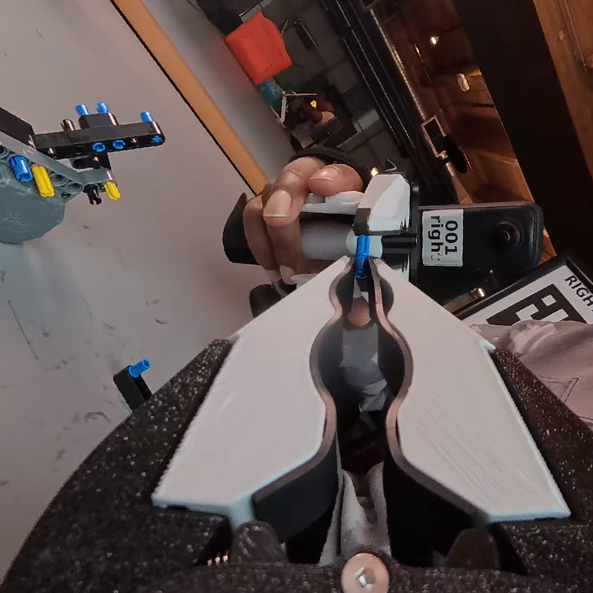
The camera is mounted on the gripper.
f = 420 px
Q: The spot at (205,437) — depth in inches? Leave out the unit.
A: 3.0
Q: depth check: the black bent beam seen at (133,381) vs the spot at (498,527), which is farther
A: black bent beam seen at (133,381)
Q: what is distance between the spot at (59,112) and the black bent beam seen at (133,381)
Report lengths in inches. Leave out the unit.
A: 8.4
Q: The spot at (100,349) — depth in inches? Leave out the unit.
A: 8.5
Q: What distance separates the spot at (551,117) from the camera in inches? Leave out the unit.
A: 145.7
